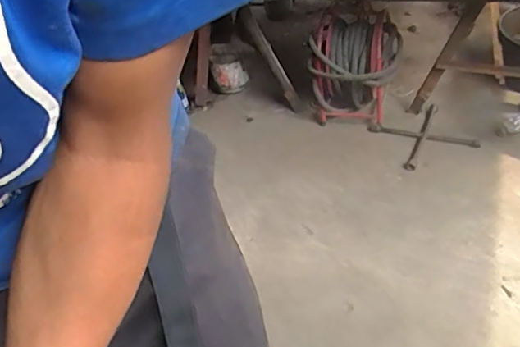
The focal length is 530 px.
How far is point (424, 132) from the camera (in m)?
1.782
